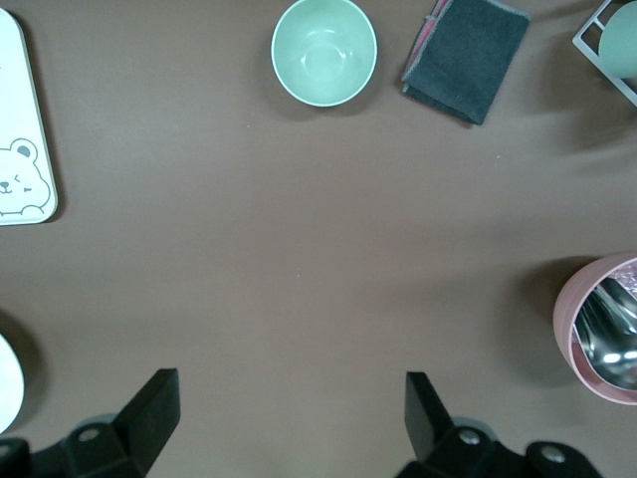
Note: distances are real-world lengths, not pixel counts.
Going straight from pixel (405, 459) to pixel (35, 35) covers 79.0cm.
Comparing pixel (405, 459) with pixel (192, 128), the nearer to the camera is pixel (192, 128).
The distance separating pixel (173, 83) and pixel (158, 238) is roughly 20.7cm.
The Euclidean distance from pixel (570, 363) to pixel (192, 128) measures 56.9cm.
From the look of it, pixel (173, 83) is 49.3cm from the camera.
